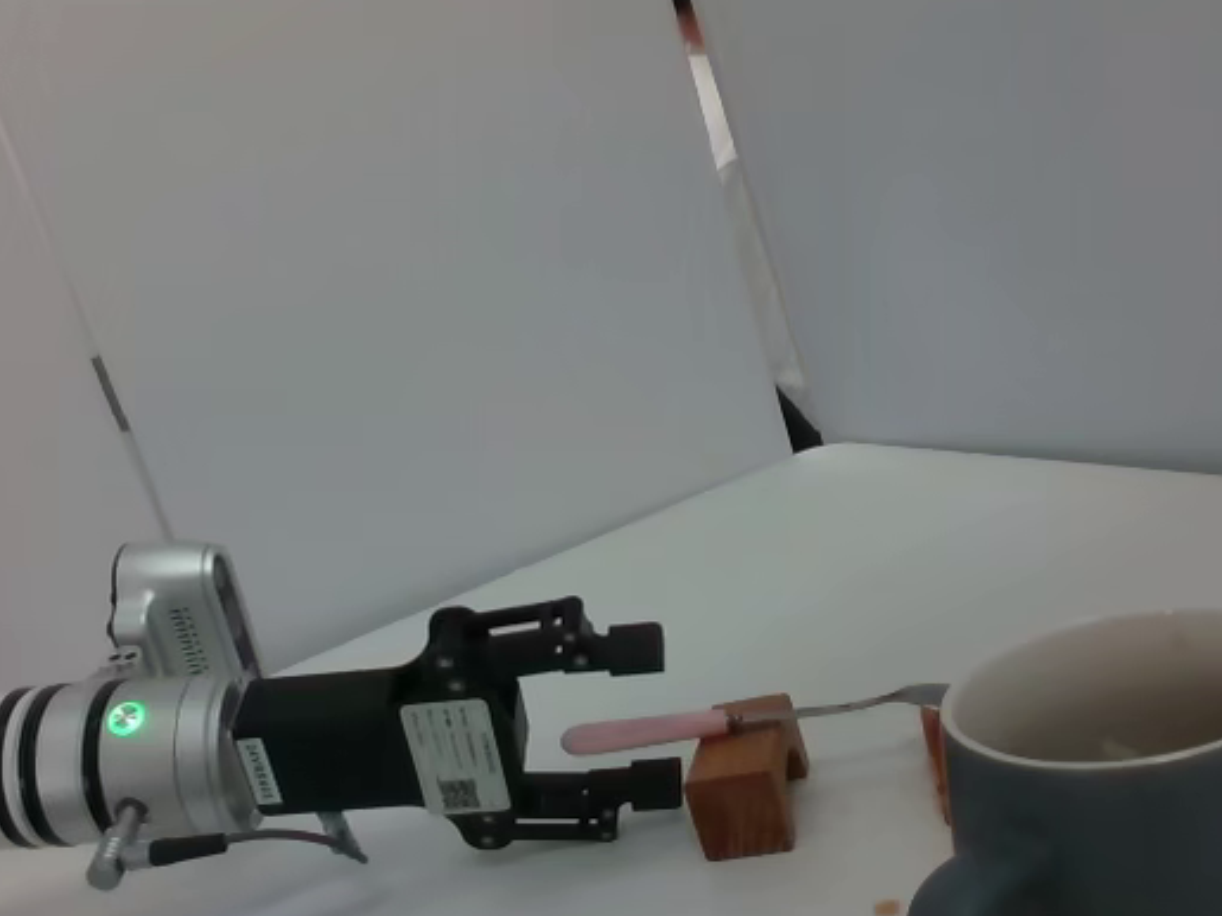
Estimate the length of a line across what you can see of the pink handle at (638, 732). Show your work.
Actual size ≈ 6.0 cm
Edges: (561, 742), (728, 721)
Apparent size = √((728 - 561)² + (742 - 721)²) = 168 px
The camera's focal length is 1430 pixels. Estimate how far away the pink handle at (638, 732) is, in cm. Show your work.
Depth = focal length · actual size / apparent size = 1430 · 6.0 / 168 = 51.1 cm
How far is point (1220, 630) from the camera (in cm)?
33.2
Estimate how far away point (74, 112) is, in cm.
78.1
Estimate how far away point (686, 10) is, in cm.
91.3
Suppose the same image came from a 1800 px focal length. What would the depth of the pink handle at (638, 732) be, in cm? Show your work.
Depth = focal length · actual size / apparent size = 1800 · 6.0 / 168 = 64.3 cm
